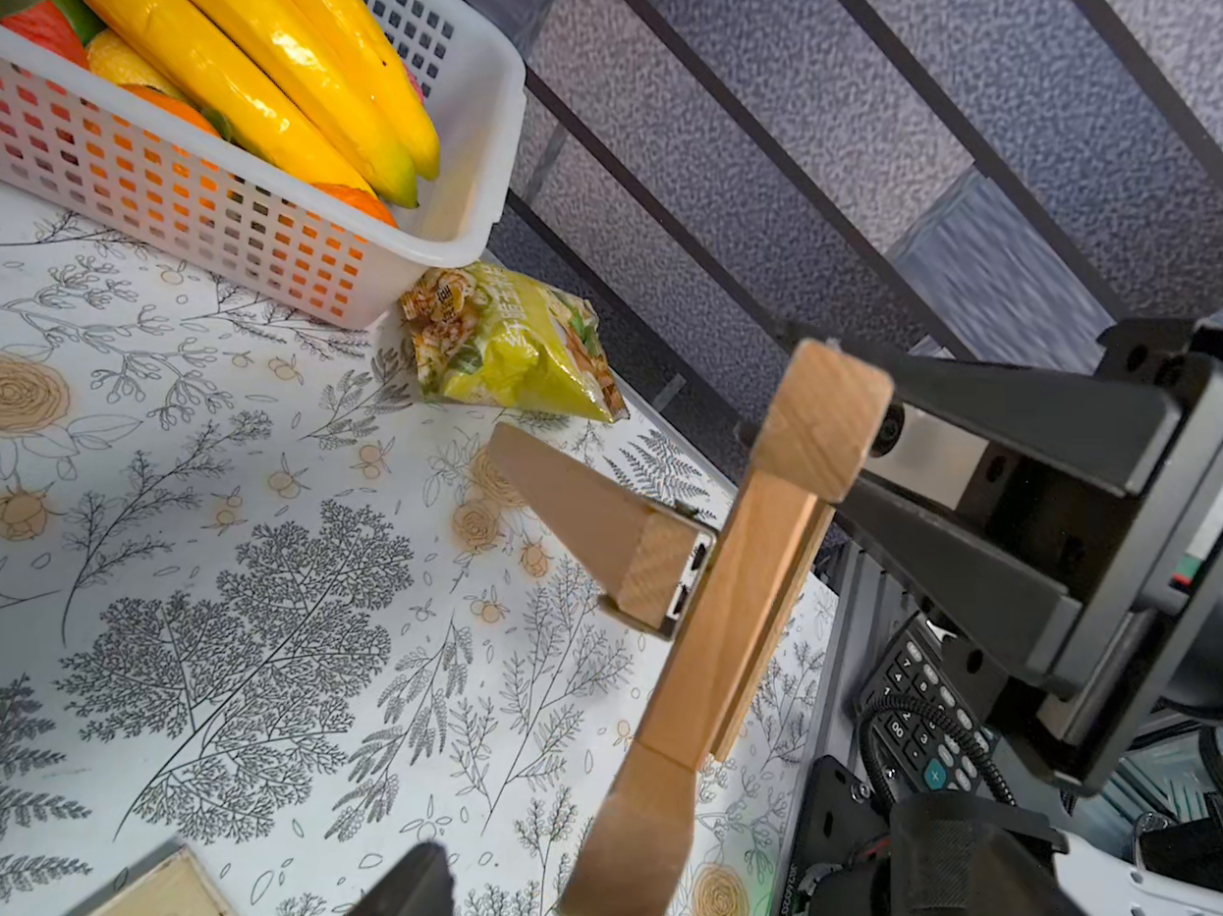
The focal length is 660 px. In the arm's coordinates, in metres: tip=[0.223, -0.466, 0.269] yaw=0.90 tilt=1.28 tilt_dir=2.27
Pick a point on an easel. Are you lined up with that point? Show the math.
Easel: pixel (733, 619)
Spot straight below the gripper: (682, 876)
Gap right in the picture ≈ 0.004 m
Gap up in the picture ≈ 0.038 m
Picture right, in the arm's axes = (cos(yaw), sin(yaw)) = (cos(0.90), sin(0.90)) = (0.622, 0.783)
Picture up, in the arm's axes = (-sin(yaw), cos(yaw)) = (-0.783, 0.622)
Move = gap right * picture right + gap up * picture up = 0.004 * (0.622, 0.783) + 0.038 * (-0.783, 0.622) = (-0.027, 0.027) m
Goal = tip + move = (0.223, -0.466) + (-0.027, 0.027) = (0.196, -0.439) m
Length of the move = sqrt((-0.027)^2 + 0.027^2) = 0.038 m
Lined up (within 0.02 m)? 0.038 >= 0.02, so no
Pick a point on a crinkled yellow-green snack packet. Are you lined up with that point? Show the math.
Crinkled yellow-green snack packet: pixel (518, 355)
Spot straight below the gripper: (682, 876)
Gap right in the picture ≈ -0.014 m
Gap up in the picture ≈ 0.308 m
Picture right, in the arm's axes = (cos(yaw), sin(yaw)) = (cos(0.90), sin(0.90)) = (0.622, 0.783)
Picture up, in the arm's axes = (-sin(yaw), cos(yaw)) = (-0.783, 0.622)
Move = gap right * picture right + gap up * picture up = -0.014 * (0.622, 0.783) + 0.308 * (-0.783, 0.622) = (-0.250, 0.181) m
Goal = tip + move = (0.223, -0.466) + (-0.250, 0.181) = (-0.027, -0.285) m
Length of the move = sqrt((-0.250)^2 + 0.181^2) = 0.309 m
Lined up (within 0.02 m)? 0.309 >= 0.02, so no
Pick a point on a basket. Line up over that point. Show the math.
Basket: pixel (161, 162)
Spot straight below the gripper: (682, 876)
Gap right in the picture ≈ -0.188 m
Gap up in the picture ≈ 0.274 m
Picture right, in the arm's axes = (cos(yaw), sin(yaw)) = (cos(0.90), sin(0.90)) = (0.622, 0.783)
Picture up, in the arm's axes = (-sin(yaw), cos(yaw)) = (-0.783, 0.622)
Move = gap right * picture right + gap up * picture up = -0.188 * (0.622, 0.783) + 0.274 * (-0.783, 0.622) = (-0.331, 0.023) m
Goal = tip + move = (0.223, -0.466) + (-0.331, 0.023) = (-0.108, -0.443) m
Length of the move = sqrt((-0.331)^2 + 0.023^2) = 0.332 m
Lined up before moving (within 0.02 m)? 0.332 >= 0.02, so no
